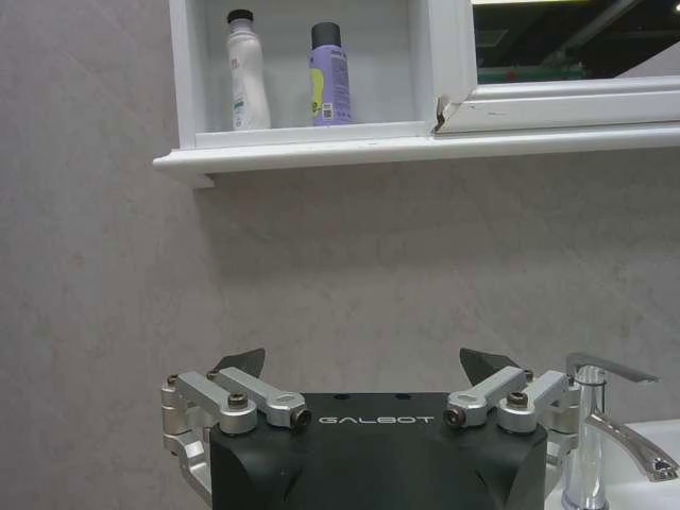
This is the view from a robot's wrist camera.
[request] How much jaw opening does the purple shampoo require?
[reply] 43 millimetres
[request] Guess how far the facial cleanser is from the lens.
[reply] 477 millimetres
[request] What is the maximum extent of the purple shampoo?
[reply] 119 millimetres
